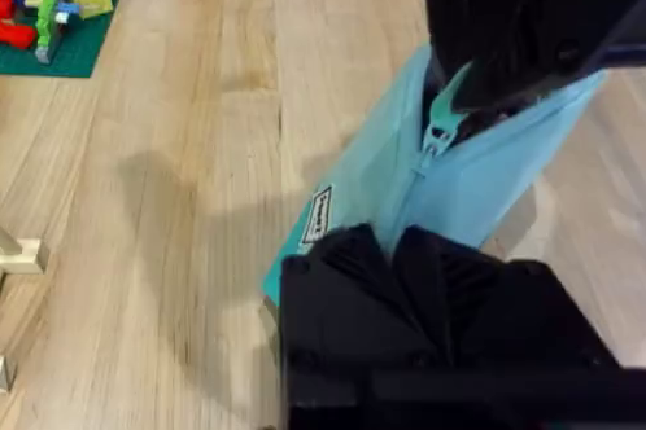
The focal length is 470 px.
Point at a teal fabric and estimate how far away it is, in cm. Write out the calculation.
Location: (453, 197)
Edges: (361, 130), (493, 228)
Size in the image = √((493 − 361)² + (228 − 130)²) = 164 px
Actual size ≈ 7.2 cm
Distance = focal length × actual size / size in the image = 470 × 7.2 / 164 = 20.6 cm
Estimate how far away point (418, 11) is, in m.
0.420
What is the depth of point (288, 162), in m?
0.327
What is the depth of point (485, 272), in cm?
16.2
